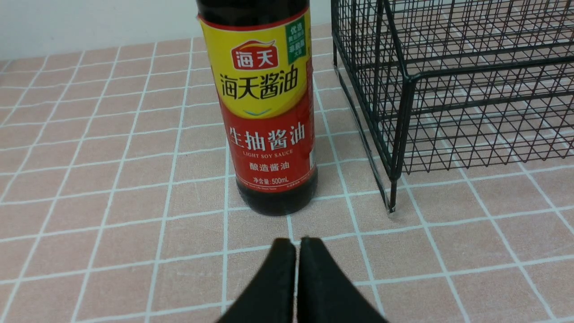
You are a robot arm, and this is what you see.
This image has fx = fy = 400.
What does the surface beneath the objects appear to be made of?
Tiles, probably ceramic

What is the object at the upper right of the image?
It is a black wire mesh basket or rack.

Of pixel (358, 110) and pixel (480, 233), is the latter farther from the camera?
No.

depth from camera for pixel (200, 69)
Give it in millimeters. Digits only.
485

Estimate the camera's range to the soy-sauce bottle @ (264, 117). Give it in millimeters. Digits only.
241

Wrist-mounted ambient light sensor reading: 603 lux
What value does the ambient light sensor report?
603 lux

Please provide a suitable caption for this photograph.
A bottle of soy sauce stands on a tiled surface beside a black wire basket or rack.

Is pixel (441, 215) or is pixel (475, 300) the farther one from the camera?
pixel (441, 215)

